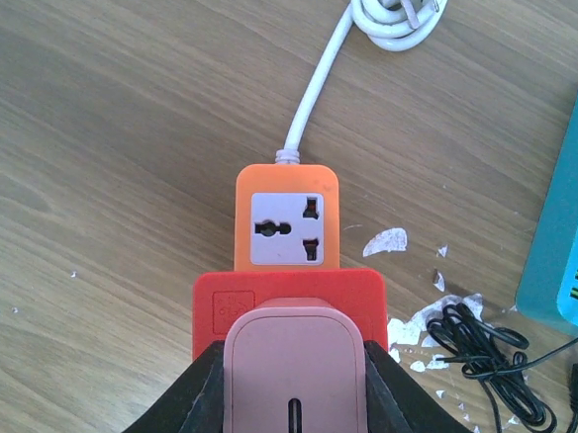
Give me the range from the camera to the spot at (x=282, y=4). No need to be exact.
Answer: around 23 cm
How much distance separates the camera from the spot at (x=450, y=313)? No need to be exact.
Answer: around 21 cm
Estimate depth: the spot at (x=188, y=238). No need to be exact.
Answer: around 21 cm
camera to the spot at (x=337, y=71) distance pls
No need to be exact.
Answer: around 23 cm
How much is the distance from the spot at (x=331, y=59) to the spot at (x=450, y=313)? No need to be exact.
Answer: around 16 cm
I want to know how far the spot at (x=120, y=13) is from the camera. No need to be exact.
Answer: around 22 cm
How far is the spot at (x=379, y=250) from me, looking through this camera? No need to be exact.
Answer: around 21 cm
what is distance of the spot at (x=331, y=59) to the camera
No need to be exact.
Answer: around 22 cm
